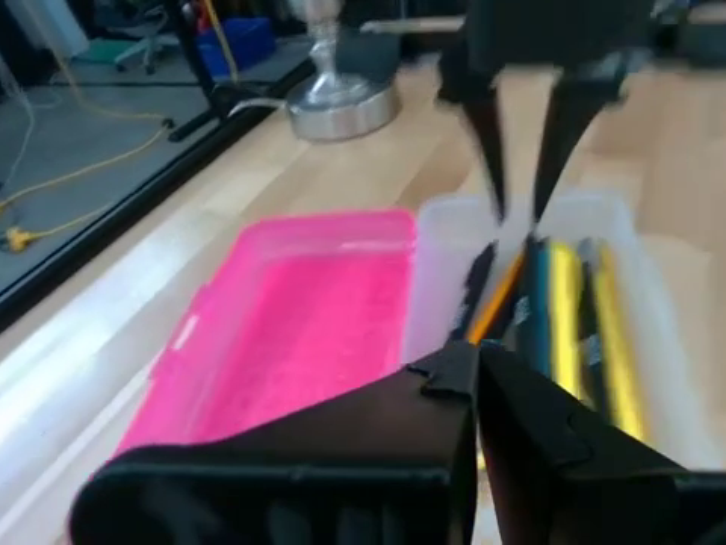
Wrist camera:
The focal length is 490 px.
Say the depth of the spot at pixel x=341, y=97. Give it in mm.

526 mm

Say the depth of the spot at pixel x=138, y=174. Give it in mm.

2858 mm

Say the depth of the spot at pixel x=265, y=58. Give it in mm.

3715 mm

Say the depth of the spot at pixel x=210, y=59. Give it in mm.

3390 mm

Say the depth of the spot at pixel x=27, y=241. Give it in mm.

2536 mm

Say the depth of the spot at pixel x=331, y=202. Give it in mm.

441 mm

